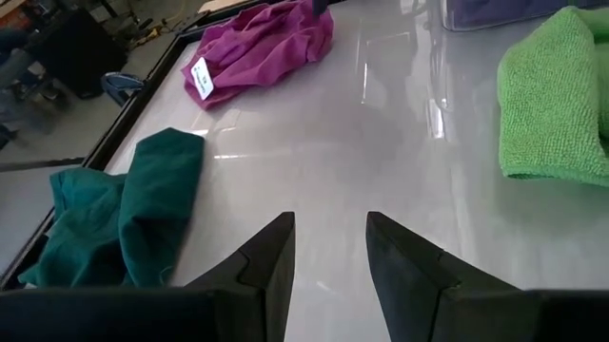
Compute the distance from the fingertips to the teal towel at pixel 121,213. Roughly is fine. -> approx. 22 centimeters
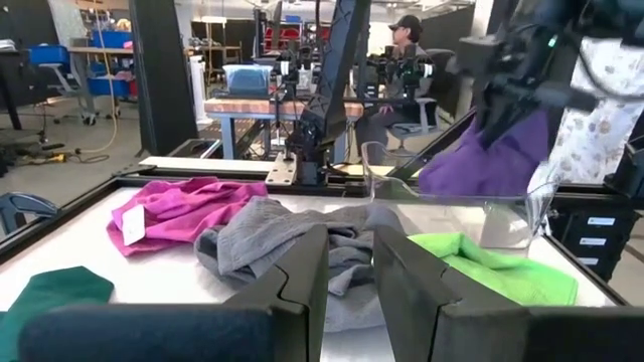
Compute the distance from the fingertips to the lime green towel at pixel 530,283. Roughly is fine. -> approx. 37 centimeters
